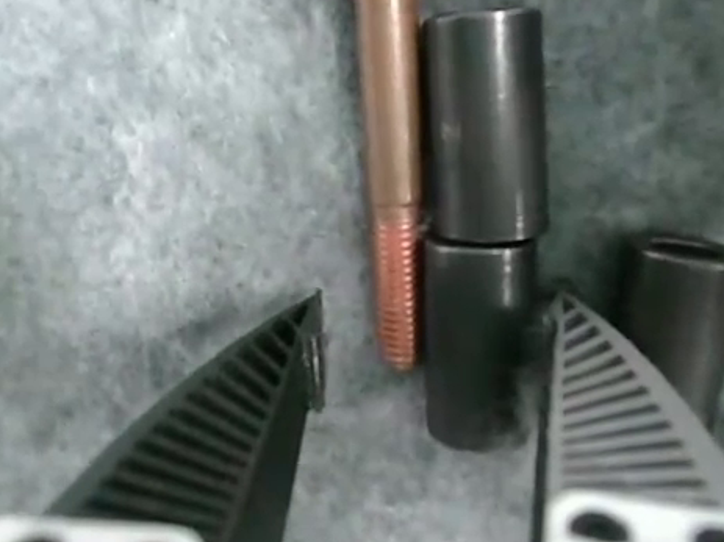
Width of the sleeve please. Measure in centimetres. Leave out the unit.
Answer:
1.6
